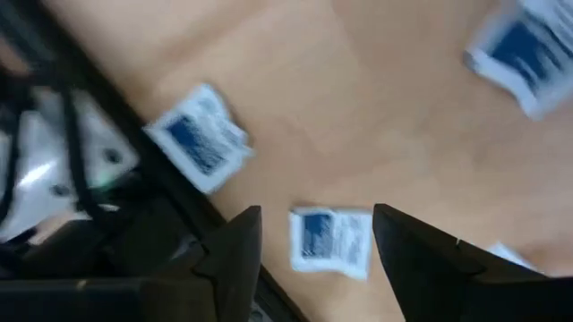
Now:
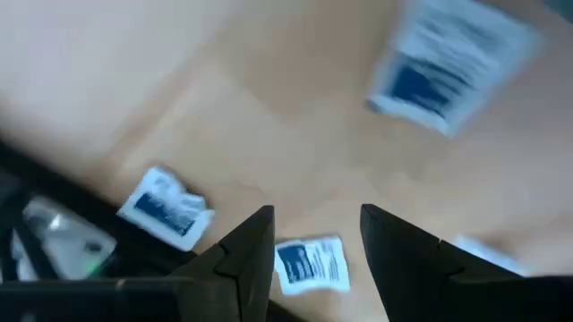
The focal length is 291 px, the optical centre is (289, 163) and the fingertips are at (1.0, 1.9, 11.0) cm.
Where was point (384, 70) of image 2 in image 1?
[494, 22]
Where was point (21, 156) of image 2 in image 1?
[68, 37]
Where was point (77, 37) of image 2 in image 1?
out of view
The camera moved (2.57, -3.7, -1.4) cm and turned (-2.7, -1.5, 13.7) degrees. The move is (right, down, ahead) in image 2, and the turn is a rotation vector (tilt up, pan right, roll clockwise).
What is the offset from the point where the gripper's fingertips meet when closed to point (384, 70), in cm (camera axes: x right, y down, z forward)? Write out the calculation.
In image 1: (494, 22)
Lens distortion: small
Corrected for the turn = (494, 22) rotated by (2.7, 1.5, -13.7) degrees = (469, -46)
Shift in y = -46 - 70 = -116 px
Pixels from centre = -46 - 163 = -209 px
Depth = (focal length * move down - pixels from centre * move ahead) / shift = (291 * (-3.7) - (-209) * (-1.4)) / (-116) = (-1076.7 - 292.6) / (-116) = -1369.3 / (-116) = 11.8 cm
Right of the camera = (x - centre x) * depth / focal length = (384 - 289) * 11.8 / 291 = 3.9 cm
Down from the camera = (y - centre y) * depth / focal length = (70 - 163) * 11.8 / 291 = -3.8 cm
From the fingertips = (right, down, depth) - fingertips = (3.9, -3.8, 11.8) - (1.0, 1.9, 11.0) = (2.9, -5.7, 0.8) cm
If I closed now, would that point be between the fingertips? no
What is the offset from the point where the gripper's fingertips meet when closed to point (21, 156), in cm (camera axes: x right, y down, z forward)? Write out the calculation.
In image 1: (68, 37)
Lens distortion: small
Corrected for the turn = (68, 37) rotated by (2.7, 1.5, -13.7) degrees = (51, 79)
Shift in y = 79 - 156 = -77 px
Pixels from centre = 79 - 163 = -84 px
Depth = (focal length * move down - pixels from centre * move ahead) / shift = (291 * (-3.7) - (-84) * (-1.4)) / (-77) = (-1076.7 - 117.6) / (-77) = -1194.3 / (-77) = 15.5 cm
Right of the camera = (x - centre x) * depth / focal length = (21 - 289) * 15.5 / 291 = -14.3 cm
Down from the camera = (y - centre y) * depth / focal length = (156 - 163) * 15.5 / 291 = -0.4 cm
From the fingertips = (right, down, depth) - fingertips = (-14.3, -0.4, 15.5) - (1.0, 1.9, 11.0) = (-15.3, -2.3, 4.5) cm
If I closed now, would that point be between the fingertips? no
